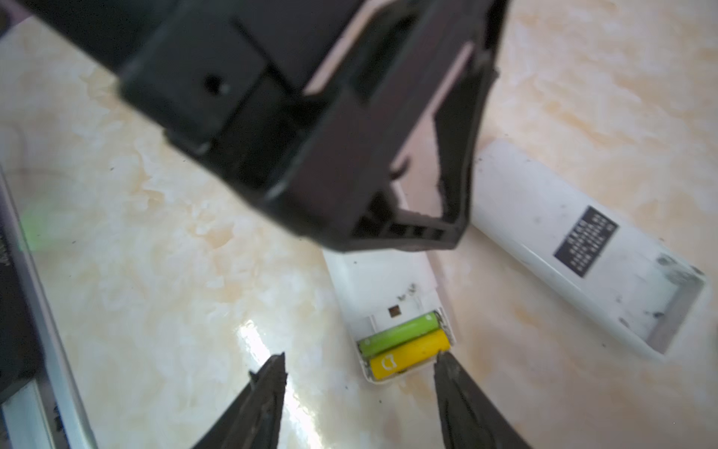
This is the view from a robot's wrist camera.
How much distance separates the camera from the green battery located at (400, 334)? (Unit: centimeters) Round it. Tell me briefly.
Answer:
In camera coordinates, the green battery located at (400, 334) has a depth of 13 centimetres.
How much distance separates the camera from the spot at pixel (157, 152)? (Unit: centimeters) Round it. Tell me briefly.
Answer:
In camera coordinates, the spot at pixel (157, 152) has a depth of 20 centimetres.
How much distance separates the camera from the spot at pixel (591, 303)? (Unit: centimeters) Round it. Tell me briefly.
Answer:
In camera coordinates, the spot at pixel (591, 303) has a depth of 13 centimetres.
